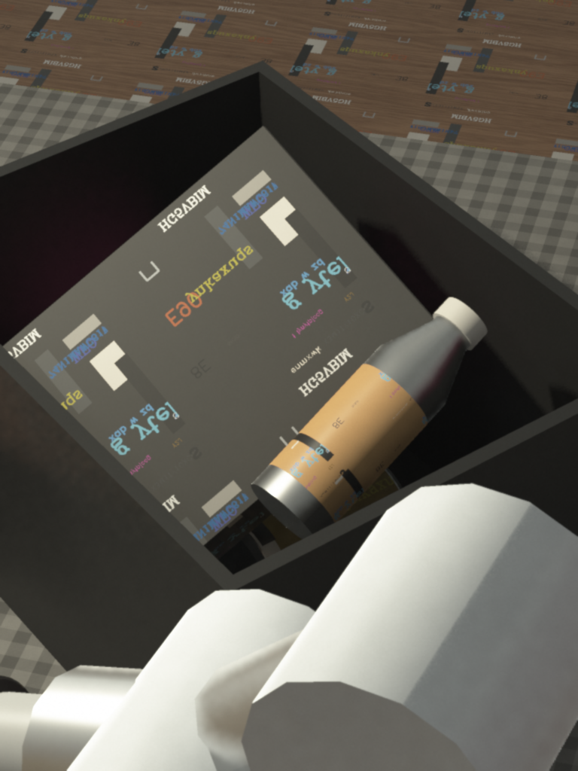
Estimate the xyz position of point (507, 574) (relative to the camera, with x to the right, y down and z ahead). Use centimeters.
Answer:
(7.3, 6.3, 81.9)

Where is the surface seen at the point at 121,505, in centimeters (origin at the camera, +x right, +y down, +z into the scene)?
(-9.0, 6.4, 130.8)

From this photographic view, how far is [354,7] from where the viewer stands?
3.36 m

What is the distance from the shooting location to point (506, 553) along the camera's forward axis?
0.82 meters

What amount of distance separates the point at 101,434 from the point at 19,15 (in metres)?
2.02

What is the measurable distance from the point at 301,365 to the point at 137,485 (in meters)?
0.17

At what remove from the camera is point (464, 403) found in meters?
1.55

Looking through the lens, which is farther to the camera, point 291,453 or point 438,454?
point 438,454

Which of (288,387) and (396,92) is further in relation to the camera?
(396,92)

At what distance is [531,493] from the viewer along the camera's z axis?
1346 mm

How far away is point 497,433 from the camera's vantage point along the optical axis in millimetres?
1534

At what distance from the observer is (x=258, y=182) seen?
1452mm

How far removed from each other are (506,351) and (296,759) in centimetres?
70.0

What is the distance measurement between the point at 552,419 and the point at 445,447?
27.3 centimetres

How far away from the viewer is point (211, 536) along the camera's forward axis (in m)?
1.42

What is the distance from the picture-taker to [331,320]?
1431mm

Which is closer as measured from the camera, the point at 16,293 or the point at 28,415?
the point at 28,415
